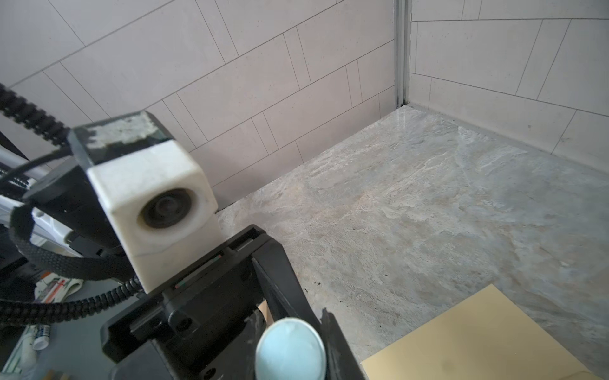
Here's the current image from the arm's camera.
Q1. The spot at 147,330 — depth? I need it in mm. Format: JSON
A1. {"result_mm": 106}

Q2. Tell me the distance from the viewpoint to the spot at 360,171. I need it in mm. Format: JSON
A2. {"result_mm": 555}

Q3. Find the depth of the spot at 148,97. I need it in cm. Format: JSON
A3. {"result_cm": 51}

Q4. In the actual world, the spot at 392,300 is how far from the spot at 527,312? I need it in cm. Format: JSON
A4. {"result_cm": 16}

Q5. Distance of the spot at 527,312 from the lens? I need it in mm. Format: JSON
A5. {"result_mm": 282}

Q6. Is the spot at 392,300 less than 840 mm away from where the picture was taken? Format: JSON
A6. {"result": true}

